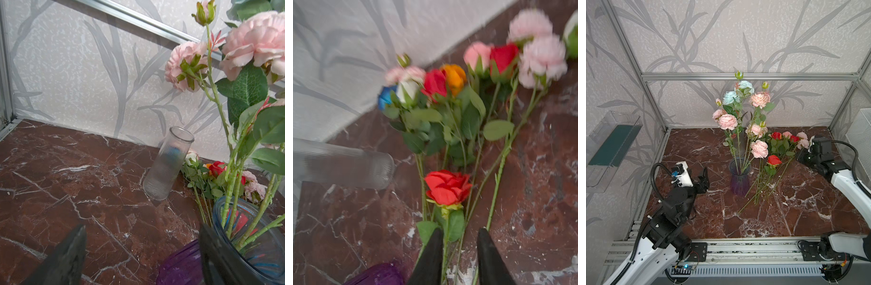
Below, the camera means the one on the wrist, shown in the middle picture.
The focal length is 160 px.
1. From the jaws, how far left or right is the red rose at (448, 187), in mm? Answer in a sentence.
The lateral offset of the red rose at (448, 187) from the gripper fingertips is 13 mm to the left.
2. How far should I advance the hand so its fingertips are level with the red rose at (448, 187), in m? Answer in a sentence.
Only counting the approach direction, the red rose at (448, 187) is forward of the fingertip plane by 0.131 m.
